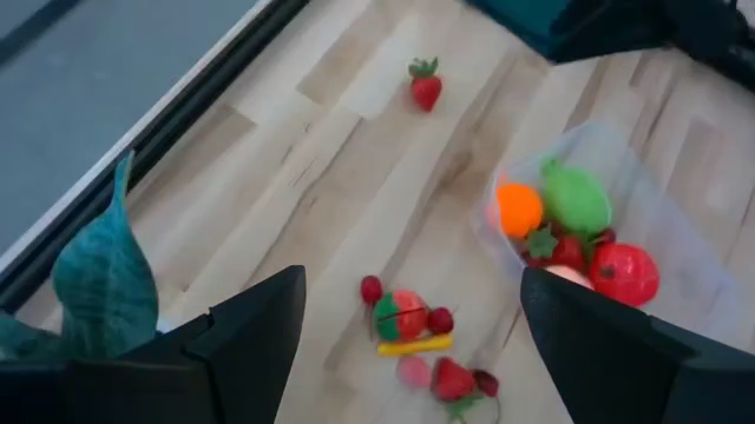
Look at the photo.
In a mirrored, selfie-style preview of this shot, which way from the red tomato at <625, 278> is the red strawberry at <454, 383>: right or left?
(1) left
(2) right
2
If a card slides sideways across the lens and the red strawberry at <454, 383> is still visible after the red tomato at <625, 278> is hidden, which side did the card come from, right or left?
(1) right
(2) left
1
